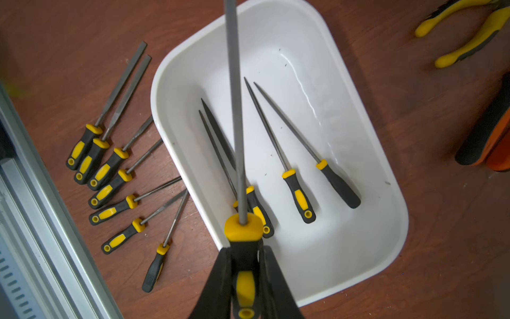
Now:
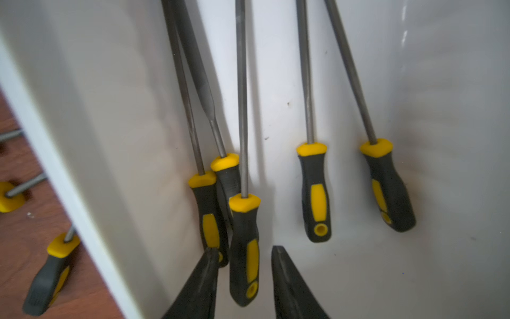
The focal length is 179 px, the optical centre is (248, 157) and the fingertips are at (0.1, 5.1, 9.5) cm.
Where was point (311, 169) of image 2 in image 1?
[292, 183]
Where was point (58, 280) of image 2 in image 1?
[159, 270]
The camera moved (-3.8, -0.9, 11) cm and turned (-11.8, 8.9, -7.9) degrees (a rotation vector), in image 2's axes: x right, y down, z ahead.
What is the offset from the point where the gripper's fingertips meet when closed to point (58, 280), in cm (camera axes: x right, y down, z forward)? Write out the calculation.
In image 1: (159, 270)
Lens distortion: small, but non-square pixels can throw off triangulation
Estimated depth ≈ 11.9 cm
Right of the camera ≈ -12.6 cm
Down from the camera ≈ 7.7 cm
Offset = (right, down, depth) − fingertips = (-12.6, 7.7, 11.9) − (0.1, 5.1, 9.5) = (-12.7, 2.6, 2.4) cm
Between the fingers? no
